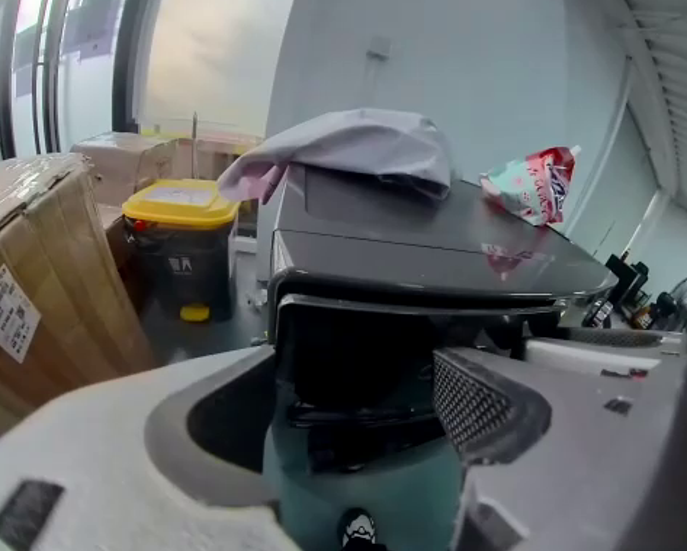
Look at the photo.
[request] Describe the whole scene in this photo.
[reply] A wide-angle view from between pale gripper jaws shows a dark, glossy machine with a light cloth and a red and pale-green plastic packet on top. To the left are cardboard boxes and a black bin with a yellow lid, near tall windows. A plain pale wall rises behind, and part of a shoe shows at the bottom.
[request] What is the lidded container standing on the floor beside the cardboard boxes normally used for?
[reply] It is normally used for holding rubbish until it is taken away.
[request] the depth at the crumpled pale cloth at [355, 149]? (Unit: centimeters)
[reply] From the lens, the crumpled pale cloth at [355, 149] is about 20.9 centimeters away.
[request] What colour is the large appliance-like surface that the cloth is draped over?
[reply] It is dark grey.
